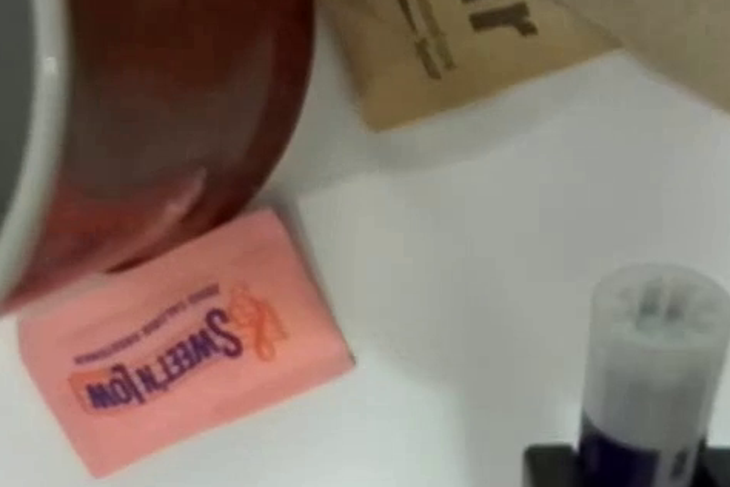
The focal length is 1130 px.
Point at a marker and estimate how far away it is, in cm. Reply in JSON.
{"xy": [666, 313], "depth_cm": 14.7}
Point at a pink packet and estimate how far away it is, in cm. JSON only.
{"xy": [165, 352], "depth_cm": 21.2}
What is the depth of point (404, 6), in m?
0.187
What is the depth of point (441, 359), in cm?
21.4
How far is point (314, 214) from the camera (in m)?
0.207
